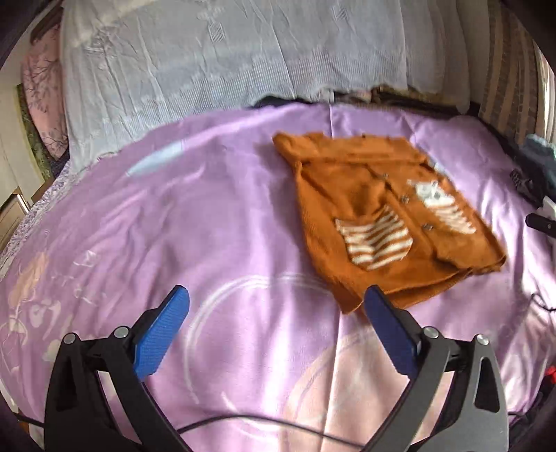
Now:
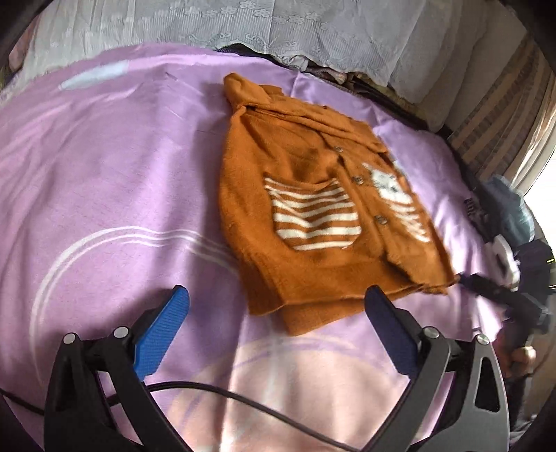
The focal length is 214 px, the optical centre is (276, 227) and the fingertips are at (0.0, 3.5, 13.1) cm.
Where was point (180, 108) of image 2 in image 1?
[251, 178]
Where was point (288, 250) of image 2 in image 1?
[362, 271]
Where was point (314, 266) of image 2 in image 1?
[382, 277]
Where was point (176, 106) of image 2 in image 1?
[248, 178]
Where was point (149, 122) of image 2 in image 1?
[233, 198]
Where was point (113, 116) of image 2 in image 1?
[201, 198]
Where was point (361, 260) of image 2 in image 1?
[416, 264]
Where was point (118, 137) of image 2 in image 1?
[215, 215]
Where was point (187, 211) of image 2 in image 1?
[287, 260]
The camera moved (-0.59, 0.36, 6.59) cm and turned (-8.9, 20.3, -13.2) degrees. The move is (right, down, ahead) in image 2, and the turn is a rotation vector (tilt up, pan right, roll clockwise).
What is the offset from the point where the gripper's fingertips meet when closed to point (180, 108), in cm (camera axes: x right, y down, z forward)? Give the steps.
In image 1: (251, 178)
Lens distortion: too large to triangulate
Estimated depth ≈ 21.2 cm
Right of the camera ≈ -11.7 cm
Down from the camera ≈ -14.6 cm
Offset = (right, down, depth) − fingertips = (-11.7, -14.6, 21.2) − (0.0, 3.5, 13.1) = (-11.7, -18.1, 8.1) cm
Between the fingers? no
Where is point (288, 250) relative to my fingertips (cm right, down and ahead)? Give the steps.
In image 1: (362, 271)
Lens distortion: too large to triangulate
Estimated depth ≈ 14.8 cm
Right of the camera = (x − centre x) × depth ÷ focal length = (288 − 276) × 14.8 ÷ 214 = 0.8 cm
Down from the camera = (y − centre y) × depth ÷ focal length = (250 − 227) × 14.8 ÷ 214 = 1.6 cm
Offset = (right, down, depth) − fingertips = (0.8, 1.6, 14.8) − (0.0, 3.5, 13.1) = (0.8, -1.9, 1.7) cm
Between the fingers? no
